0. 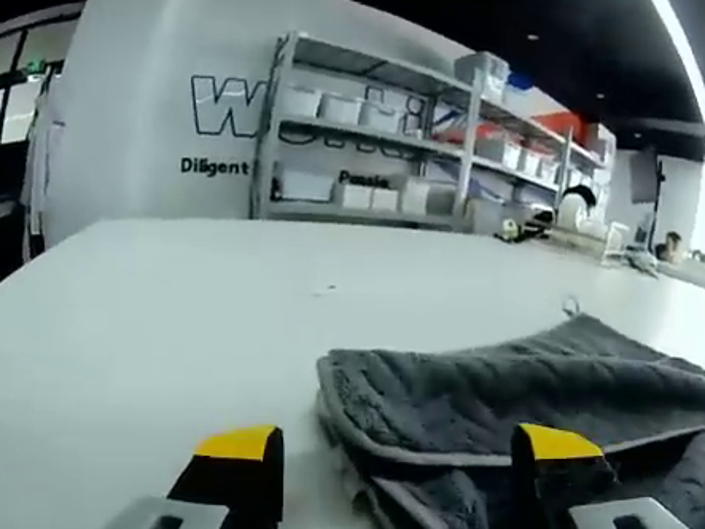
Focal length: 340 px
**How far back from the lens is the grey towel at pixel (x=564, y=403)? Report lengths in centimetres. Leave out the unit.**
14.6

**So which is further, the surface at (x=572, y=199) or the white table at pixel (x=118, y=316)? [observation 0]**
surface at (x=572, y=199)

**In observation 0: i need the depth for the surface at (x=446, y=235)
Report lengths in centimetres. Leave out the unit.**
115.0

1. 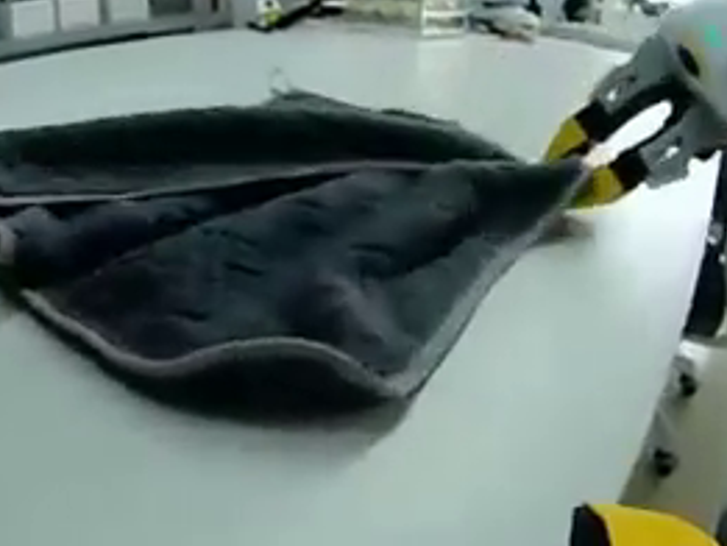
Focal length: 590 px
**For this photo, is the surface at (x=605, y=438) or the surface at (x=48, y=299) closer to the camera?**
surface at (x=605, y=438)

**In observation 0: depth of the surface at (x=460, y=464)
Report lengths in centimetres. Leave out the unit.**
11.6

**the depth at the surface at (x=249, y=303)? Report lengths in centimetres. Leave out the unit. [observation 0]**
34.0

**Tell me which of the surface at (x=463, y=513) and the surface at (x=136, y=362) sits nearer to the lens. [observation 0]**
surface at (x=463, y=513)

